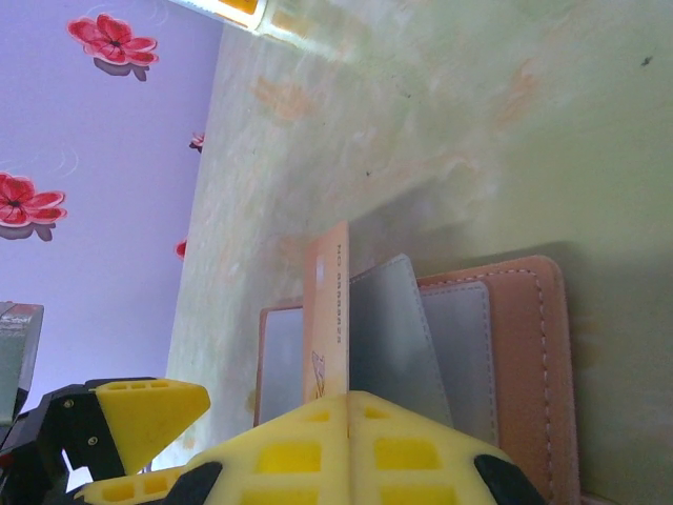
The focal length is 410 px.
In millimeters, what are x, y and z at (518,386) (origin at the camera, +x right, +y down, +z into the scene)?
(34, 25, 77)

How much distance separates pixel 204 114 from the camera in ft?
2.202

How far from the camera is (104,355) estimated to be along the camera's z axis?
1.925 feet

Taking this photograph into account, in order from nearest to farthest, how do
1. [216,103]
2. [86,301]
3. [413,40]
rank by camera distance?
[413,40] < [216,103] < [86,301]

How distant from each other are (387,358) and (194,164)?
0.626 m

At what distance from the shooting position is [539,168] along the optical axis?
0.087m

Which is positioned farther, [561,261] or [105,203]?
[105,203]

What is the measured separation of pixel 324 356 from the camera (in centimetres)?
11.3

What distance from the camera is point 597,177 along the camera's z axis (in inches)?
2.96

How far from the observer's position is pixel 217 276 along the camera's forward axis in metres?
0.357

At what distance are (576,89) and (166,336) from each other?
2.137 ft

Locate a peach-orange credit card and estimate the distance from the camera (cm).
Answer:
[329, 316], 11.3 cm

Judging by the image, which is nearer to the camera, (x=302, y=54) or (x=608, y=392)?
(x=608, y=392)

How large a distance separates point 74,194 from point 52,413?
1.511ft

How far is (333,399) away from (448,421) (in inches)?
1.01

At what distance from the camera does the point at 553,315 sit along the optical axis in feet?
0.243

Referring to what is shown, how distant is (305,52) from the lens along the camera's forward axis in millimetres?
240

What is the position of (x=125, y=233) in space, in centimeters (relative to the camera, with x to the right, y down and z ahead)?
(-31.9, -3.0, 60.8)
